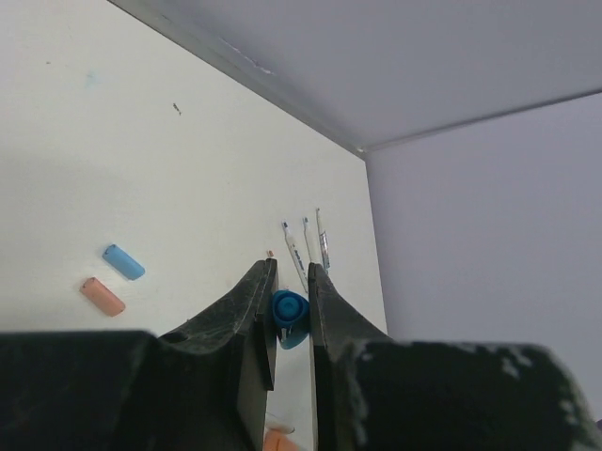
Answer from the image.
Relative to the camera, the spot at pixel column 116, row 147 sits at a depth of 28.9 centimetres.
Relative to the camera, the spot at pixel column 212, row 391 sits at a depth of 5.3 centimetres.
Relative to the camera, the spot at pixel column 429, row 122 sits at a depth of 79.2 centimetres.
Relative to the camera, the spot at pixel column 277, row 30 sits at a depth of 43.5 centimetres.
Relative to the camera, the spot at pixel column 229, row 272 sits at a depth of 38.5 centimetres.
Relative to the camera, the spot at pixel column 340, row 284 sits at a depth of 62.7 centimetres.
